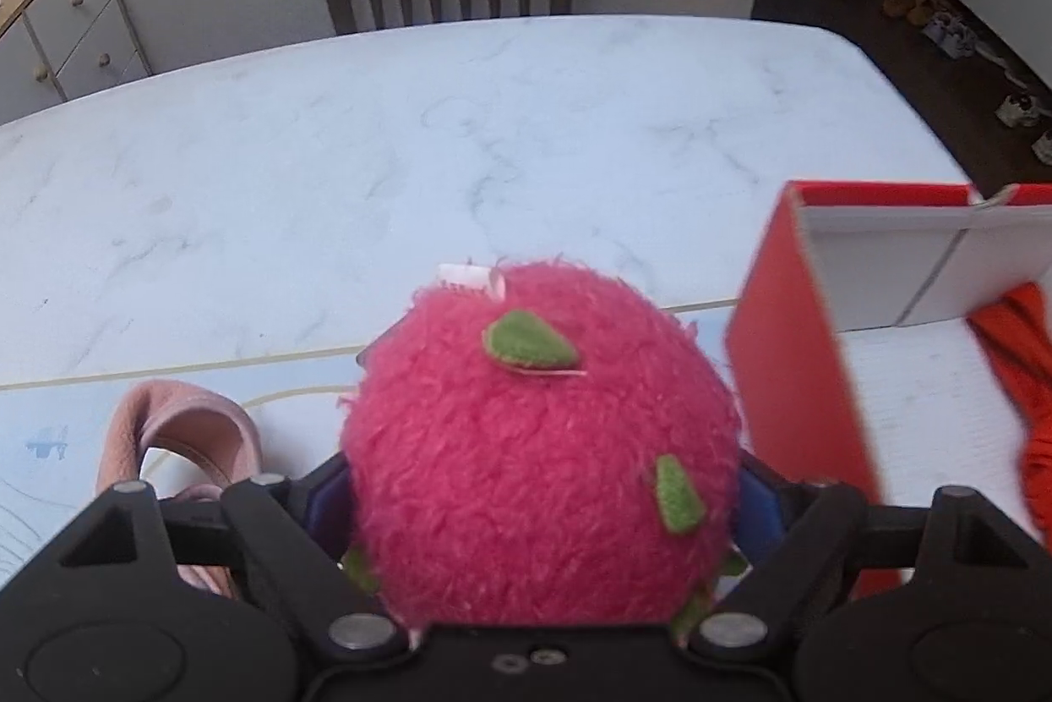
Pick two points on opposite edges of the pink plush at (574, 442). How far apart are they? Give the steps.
Real size ~ 7.9 cm
Edge pixels: (342, 444), (737, 442)
Size in pixels = sqrt((737 - 342)**2 + (444 - 442)**2) = 395 px
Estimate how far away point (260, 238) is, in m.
0.325
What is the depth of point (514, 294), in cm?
12.8
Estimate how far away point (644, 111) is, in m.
0.386
